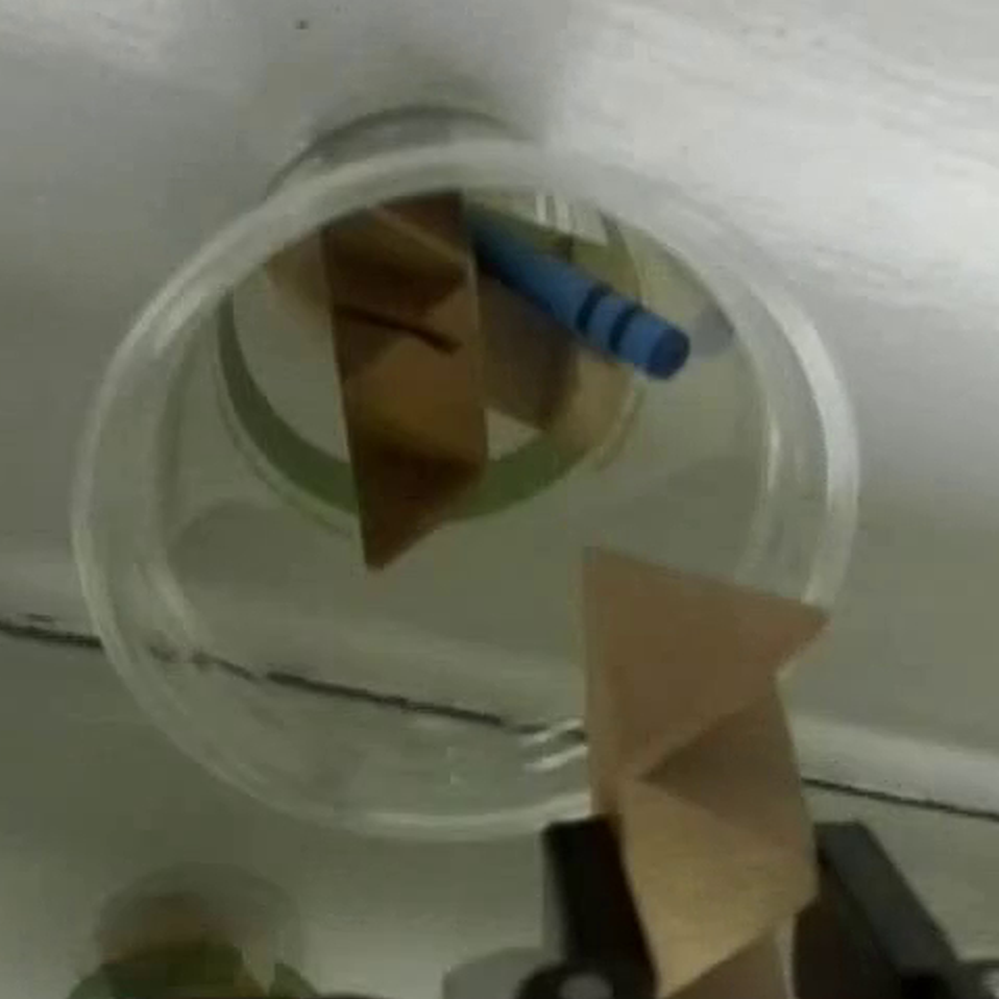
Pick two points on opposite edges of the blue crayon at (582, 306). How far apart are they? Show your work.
Real size ≈ 3.6 cm
Opposite edges: (471, 237), (682, 368)
Size in the image = sqrt((682 - 471)^2 + (368 - 237)^2) = 248 px
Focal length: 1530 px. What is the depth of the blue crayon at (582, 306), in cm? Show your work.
Depth = focal length * real size / size in the image = 1530 * 3.6 / 248 = 22.2 cm
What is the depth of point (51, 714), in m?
0.335
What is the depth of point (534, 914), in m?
0.387
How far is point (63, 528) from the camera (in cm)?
30.7
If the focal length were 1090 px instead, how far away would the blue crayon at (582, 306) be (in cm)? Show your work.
Depth = focal length * real size / size in the image = 1090 * 3.6 / 248 = 15.8 cm
